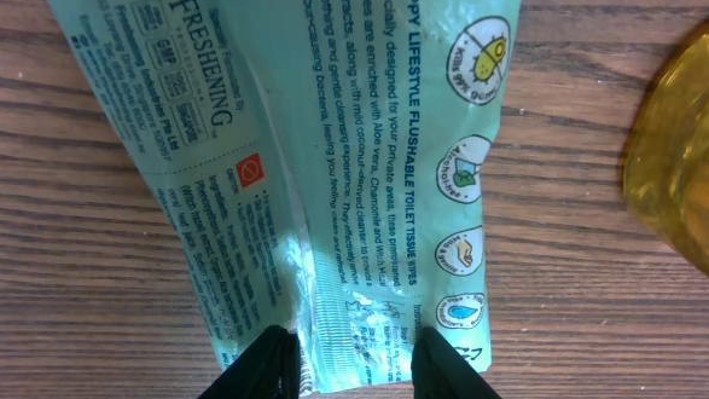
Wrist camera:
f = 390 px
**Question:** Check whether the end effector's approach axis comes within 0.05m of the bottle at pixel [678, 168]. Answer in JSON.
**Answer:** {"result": false}

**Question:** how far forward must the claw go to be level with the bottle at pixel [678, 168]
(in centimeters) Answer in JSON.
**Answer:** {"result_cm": 1.6}

